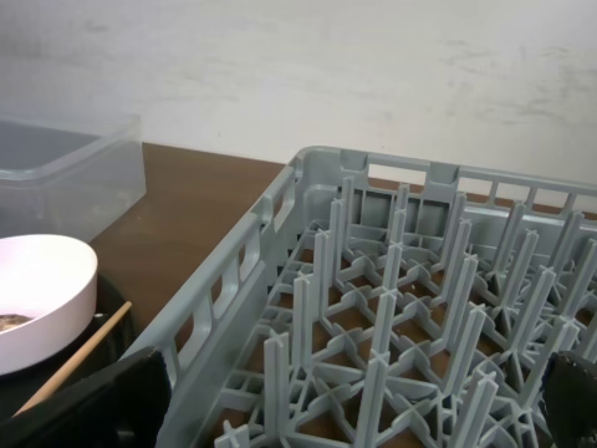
What horizontal-and-vertical displacement aligns the gripper with the chopstick, in centimetres? Digits only. Count right and up as positive.
-18.7, -12.1

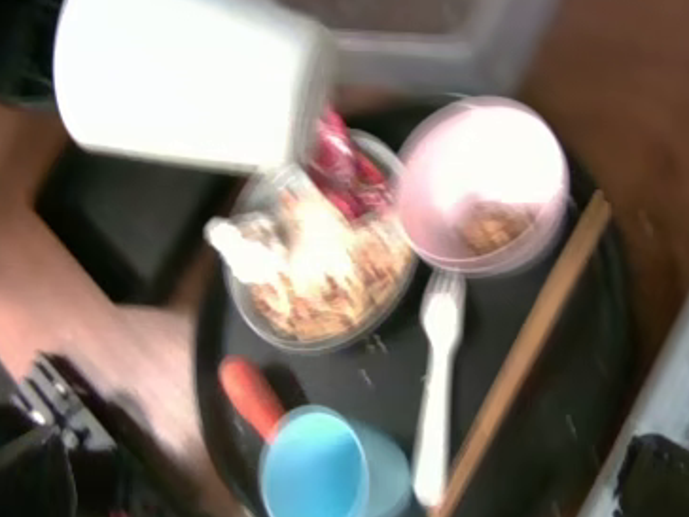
What horizontal-and-vertical displacement aligns the gripper with the round tray near (x=532, y=480), in centimetres? Digits only. Use signs: + is right and up.
+11.6, -22.4

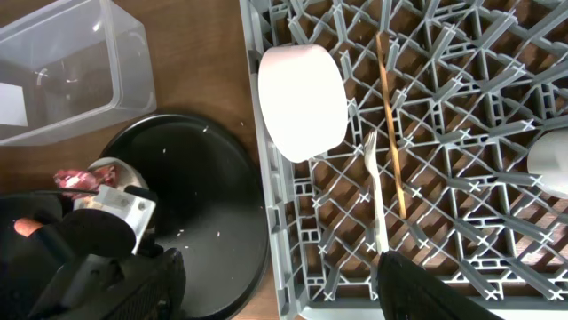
What horizontal-and-vertical displacement aligns the gripper with the chopstick, in centimetres? Digits only. Count right and up as positive.
+12.5, +5.9

